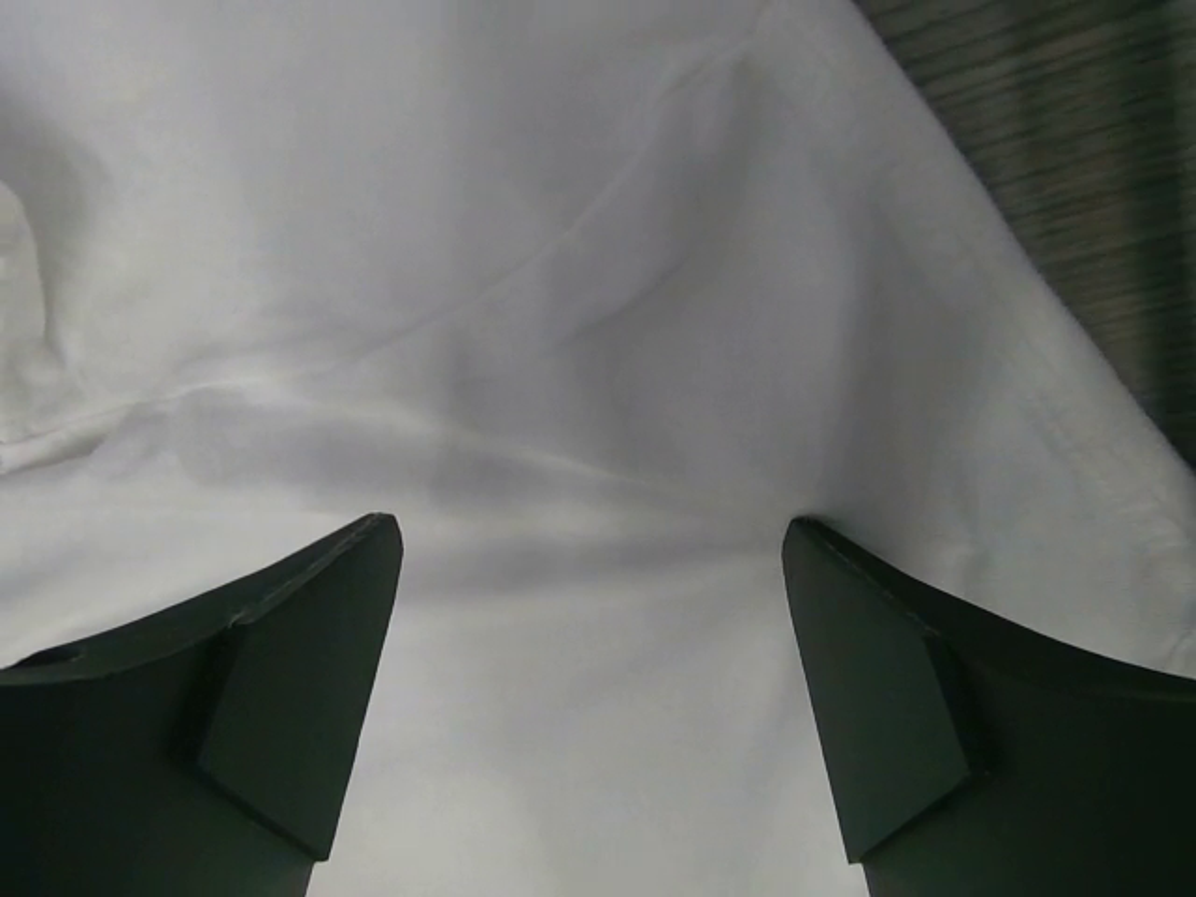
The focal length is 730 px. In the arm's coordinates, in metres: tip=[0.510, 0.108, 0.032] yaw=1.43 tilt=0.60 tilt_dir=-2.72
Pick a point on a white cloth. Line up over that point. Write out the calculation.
White cloth: pixel (595, 288)
Going straight down, the gripper lands at: (605, 512)
Error right in the image ≈ -0.002 m
Error up in the image ≈ 0.049 m
Image right, in the arm's axes = (cos(yaw), sin(yaw)) = (cos(1.43), sin(1.43)) = (0.140, 0.990)
Image up, in the arm's axes = (-sin(yaw), cos(yaw)) = (-0.990, 0.140)
Move = error right × image right + error up × image up = -0.002 × (0.140, 0.990) + 0.049 × (-0.990, 0.140) = (-0.049, 0.005) m
Goal = tip + move = (0.510, 0.108) + (-0.049, 0.005) = (0.461, 0.113) m
Distance to move = √((-0.049)² + 0.005²) = 0.049 m
Lined up before the move (within 0.02 m)? 0.049 ≥ 0.02, so no
